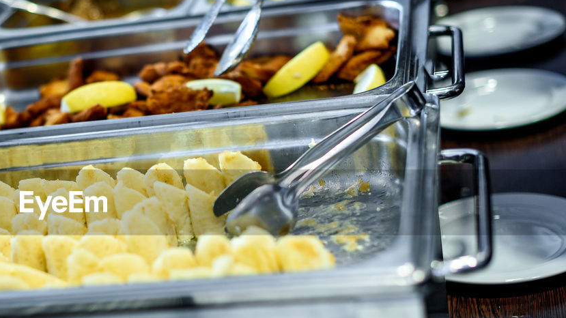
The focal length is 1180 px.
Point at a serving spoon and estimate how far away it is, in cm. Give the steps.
Location: (309, 168)
Opposite edges: (227, 226), (419, 91)
Apparent size = √((419 - 227)² + (226 - 91)²) = 235 px
Actual size ≈ 17.0 cm
Depth = focal length × actual size / apparent size = 1180 × 17.0 / 235 = 85.4 cm
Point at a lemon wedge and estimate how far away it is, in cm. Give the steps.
Location: (98, 95)
Opposite edges: (62, 104), (134, 89)
Apparent size = √((134 - 62)² + (104 - 89)²) = 74 px
Actual size ≈ 7.2 cm
Depth = focal length × actual size / apparent size = 1180 × 7.2 / 74 = 114.8 cm
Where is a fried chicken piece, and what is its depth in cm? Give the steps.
Location: (177, 99)
Opposite edges: (145, 104), (210, 96)
Apparent size = √((210 - 145)² + (104 - 96)²) = 65 px
Actual size ≈ 5.9 cm
Depth = focal length × actual size / apparent size = 1180 × 5.9 / 65 = 107.1 cm
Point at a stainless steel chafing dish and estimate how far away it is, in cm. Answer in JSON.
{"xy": [145, 48], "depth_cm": 124.5}
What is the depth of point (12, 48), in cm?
127.7
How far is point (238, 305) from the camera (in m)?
0.74
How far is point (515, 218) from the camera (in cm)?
93.9
